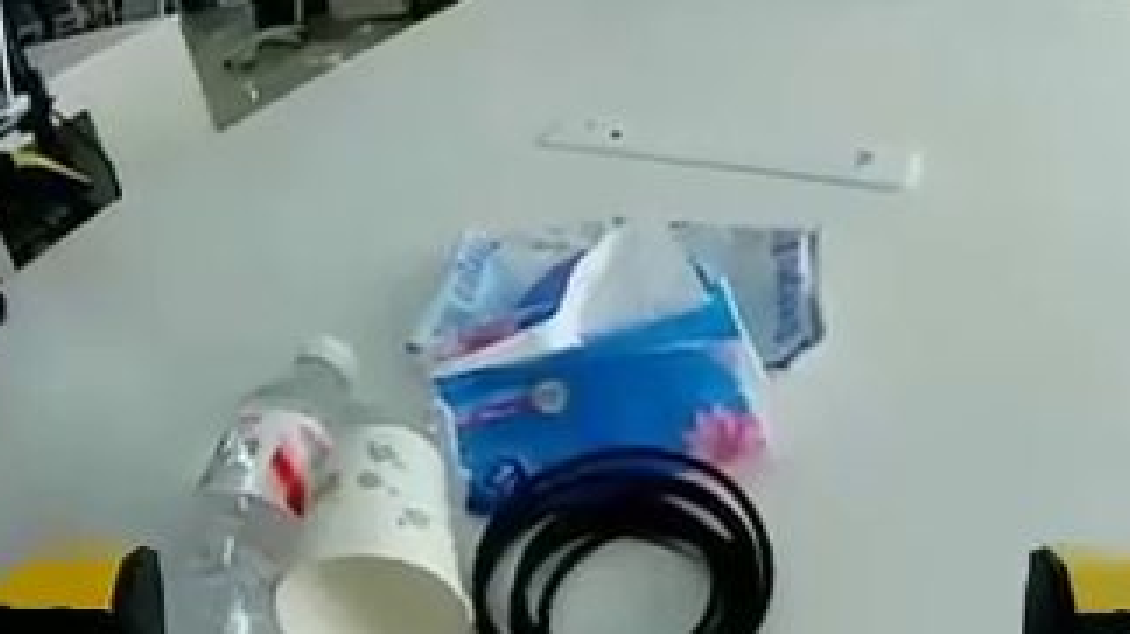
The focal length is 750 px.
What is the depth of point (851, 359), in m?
0.35
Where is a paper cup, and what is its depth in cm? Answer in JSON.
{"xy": [376, 562], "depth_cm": 21.7}
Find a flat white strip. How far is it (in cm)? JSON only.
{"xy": [736, 155], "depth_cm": 54.7}
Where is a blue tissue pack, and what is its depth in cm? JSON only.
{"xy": [603, 369], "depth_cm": 31.0}
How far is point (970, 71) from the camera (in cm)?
61.4
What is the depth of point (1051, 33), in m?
0.68
